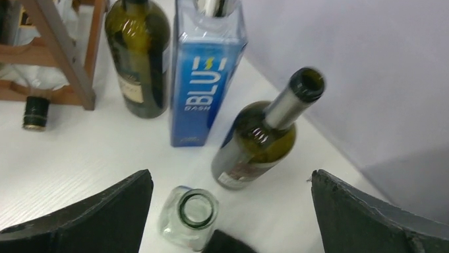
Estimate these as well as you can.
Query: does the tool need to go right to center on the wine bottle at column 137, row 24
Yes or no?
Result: no
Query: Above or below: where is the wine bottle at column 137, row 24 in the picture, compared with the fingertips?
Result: above
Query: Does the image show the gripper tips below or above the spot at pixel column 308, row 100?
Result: below
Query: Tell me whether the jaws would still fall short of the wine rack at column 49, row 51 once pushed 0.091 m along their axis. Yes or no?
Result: yes
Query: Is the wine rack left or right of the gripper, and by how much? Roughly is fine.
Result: left: 0.22 m
